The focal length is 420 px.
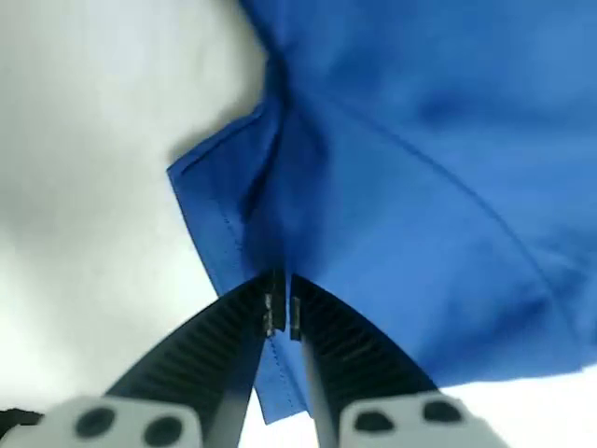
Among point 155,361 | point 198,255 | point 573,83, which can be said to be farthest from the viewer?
point 198,255

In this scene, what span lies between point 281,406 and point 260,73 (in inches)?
4.96

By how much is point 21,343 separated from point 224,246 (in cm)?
9.4

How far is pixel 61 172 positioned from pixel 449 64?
0.124 metres

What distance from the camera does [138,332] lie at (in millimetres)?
163

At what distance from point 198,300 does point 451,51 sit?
11.7 cm

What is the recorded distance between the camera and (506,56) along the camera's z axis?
11.8cm

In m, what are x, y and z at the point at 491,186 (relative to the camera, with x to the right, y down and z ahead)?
(0.059, -0.012, 0.135)

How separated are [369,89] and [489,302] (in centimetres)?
8.9

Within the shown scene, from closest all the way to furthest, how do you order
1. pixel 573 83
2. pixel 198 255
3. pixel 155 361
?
pixel 155 361
pixel 573 83
pixel 198 255

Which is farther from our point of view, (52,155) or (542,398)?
(542,398)

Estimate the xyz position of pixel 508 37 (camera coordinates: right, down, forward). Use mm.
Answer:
(55, -51, 115)

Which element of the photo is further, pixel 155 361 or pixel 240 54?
pixel 240 54

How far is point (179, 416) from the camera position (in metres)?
0.072

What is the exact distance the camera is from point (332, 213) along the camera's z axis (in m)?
0.137

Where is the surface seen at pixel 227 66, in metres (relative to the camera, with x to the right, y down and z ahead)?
(-0.024, -0.046, 0.123)

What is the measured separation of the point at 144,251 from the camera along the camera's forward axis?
14.8cm

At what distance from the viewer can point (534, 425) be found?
7.01 inches

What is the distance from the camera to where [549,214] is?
0.139m

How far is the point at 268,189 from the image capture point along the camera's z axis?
5.29 inches

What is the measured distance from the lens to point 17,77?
0.125 metres

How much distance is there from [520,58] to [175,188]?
0.109 m

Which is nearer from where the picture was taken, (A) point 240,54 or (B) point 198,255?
(A) point 240,54
